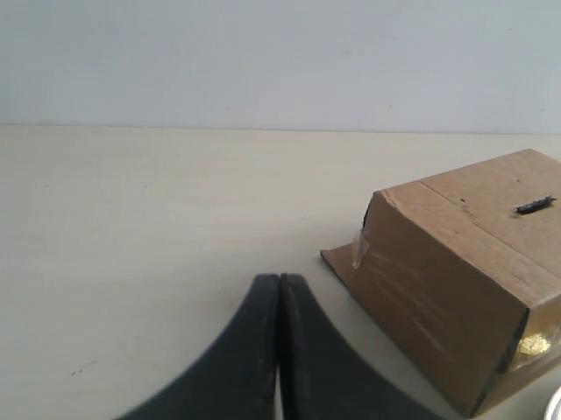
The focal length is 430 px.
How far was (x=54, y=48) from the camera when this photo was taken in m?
0.601

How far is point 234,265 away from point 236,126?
0.333m

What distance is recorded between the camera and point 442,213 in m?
0.311

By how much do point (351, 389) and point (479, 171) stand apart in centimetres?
34.6

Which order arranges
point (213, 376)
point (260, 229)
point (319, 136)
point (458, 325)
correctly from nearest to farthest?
1. point (213, 376)
2. point (458, 325)
3. point (260, 229)
4. point (319, 136)

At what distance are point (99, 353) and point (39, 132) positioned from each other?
0.446 metres

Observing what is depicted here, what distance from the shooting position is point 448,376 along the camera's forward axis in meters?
0.295

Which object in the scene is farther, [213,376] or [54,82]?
[54,82]

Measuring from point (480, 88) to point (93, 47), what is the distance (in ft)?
1.903

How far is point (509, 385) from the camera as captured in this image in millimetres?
286

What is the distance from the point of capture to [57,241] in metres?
0.428

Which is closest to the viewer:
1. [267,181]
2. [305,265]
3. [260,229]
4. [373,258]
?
[373,258]

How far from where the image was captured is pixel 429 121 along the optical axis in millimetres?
711

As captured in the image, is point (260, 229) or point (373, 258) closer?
point (373, 258)

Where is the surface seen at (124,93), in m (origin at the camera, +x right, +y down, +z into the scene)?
(-0.230, -0.145, 0.646)

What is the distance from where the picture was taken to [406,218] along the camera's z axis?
1.000 ft

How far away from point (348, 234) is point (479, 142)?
1.196 feet

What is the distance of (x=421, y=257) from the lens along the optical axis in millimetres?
297

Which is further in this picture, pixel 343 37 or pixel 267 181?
pixel 343 37

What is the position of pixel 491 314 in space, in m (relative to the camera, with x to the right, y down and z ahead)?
(0.125, 0.073, 0.256)

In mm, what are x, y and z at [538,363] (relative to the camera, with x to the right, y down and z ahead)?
(174, 116, 292)

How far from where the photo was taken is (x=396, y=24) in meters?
0.613
